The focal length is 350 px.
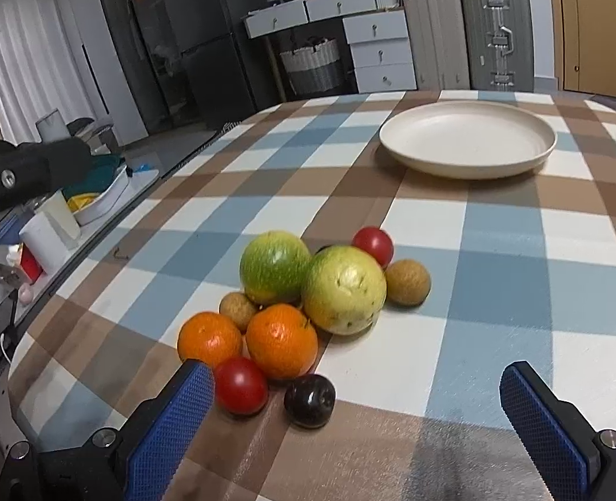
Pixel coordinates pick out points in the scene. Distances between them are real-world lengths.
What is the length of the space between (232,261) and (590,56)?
2436mm

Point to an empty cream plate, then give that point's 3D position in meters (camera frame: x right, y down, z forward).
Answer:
(467, 138), at (0.178, -0.130, 0.356)

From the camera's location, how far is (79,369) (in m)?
0.24

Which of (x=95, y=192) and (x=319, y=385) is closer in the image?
(x=319, y=385)

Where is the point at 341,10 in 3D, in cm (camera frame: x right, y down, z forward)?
(13.0, -129.9, 156.7)

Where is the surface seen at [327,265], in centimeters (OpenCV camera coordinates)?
(1.0, 0.8, 18.5)

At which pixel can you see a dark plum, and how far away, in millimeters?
[310, 399], 157 millimeters

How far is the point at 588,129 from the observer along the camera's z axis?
1.087ft

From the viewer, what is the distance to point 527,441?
0.07 meters

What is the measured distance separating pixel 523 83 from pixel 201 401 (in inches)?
75.71

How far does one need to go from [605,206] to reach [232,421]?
328 millimetres

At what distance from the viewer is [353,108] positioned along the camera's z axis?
1.807 feet

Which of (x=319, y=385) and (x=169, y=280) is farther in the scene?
(x=169, y=280)

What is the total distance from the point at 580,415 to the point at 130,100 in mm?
3368

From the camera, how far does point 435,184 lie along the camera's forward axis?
1.002ft

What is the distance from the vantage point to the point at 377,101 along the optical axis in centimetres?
55.4

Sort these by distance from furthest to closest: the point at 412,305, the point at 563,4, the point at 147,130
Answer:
the point at 147,130
the point at 563,4
the point at 412,305

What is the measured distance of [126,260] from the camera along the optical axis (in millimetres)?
360

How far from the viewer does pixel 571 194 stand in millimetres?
243
